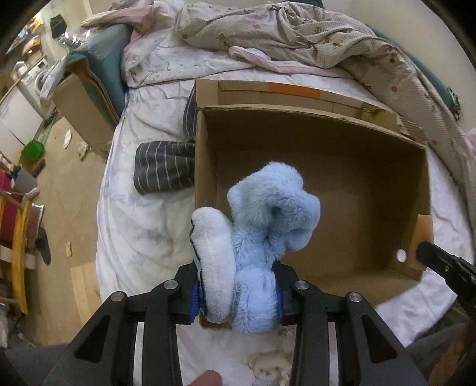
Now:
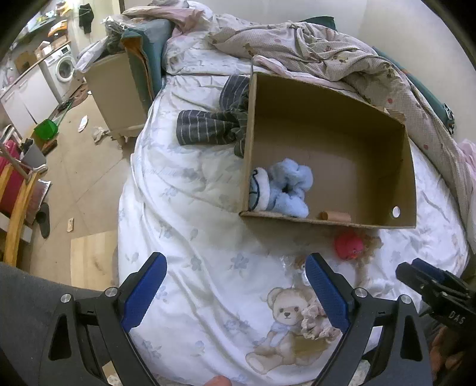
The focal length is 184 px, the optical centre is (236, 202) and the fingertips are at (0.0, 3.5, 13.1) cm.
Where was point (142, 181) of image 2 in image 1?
[109, 245]
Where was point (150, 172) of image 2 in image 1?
[116, 233]
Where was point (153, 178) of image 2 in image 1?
[119, 241]
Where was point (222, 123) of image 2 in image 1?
[185, 161]
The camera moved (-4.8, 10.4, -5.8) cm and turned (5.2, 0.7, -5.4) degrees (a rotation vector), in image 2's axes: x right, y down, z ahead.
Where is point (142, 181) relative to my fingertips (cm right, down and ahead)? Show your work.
Match in image 1: (109, 245)
Lens distortion: too large to triangulate
Estimated depth ≈ 27.9 cm
Right of the camera ≈ -15.8 cm
Down from the camera ≈ -3.5 cm
Offset = (right, down, depth) − fingertips = (-15.8, -3.5, 27.9) − (0.0, 3.5, 13.1) = (-15.8, -7.0, 14.8) cm
Would closing now pinch that exact spot? no
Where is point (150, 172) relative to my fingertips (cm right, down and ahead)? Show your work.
Match in image 1: (116, 233)
Lens distortion: too large to triangulate
Estimated depth ≈ 29.0 cm
Right of the camera ≈ -14.8 cm
Down from the camera ≈ -5.1 cm
Offset = (right, down, depth) − fingertips = (-14.8, -5.1, 29.0) − (0.0, 3.5, 13.1) = (-14.8, -8.6, 15.9) cm
Would closing now pinch that exact spot? no
